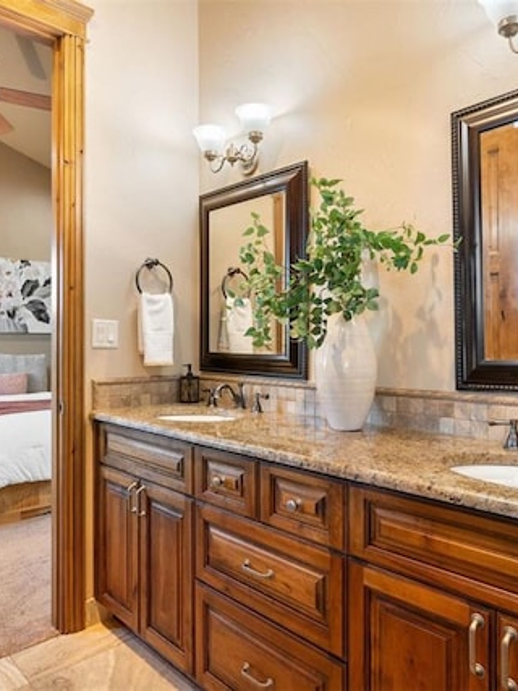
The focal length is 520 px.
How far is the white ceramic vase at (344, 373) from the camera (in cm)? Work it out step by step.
Edges: (339, 313), (339, 431)
Physical span ≈ 37.7 cm
Span in pixels = 431 - 313 = 118 px
Distance = focal length × physical span / span in pixels = 520 × 37.7 / 118 = 166.1 cm
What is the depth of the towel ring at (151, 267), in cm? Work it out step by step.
Edges: (134, 278), (173, 278)
Physical span ≈ 17.9 cm
Span in pixels = 173 - 134 = 39 px
Distance = focal length × physical span / span in pixels = 520 × 17.9 / 39 = 238.7 cm
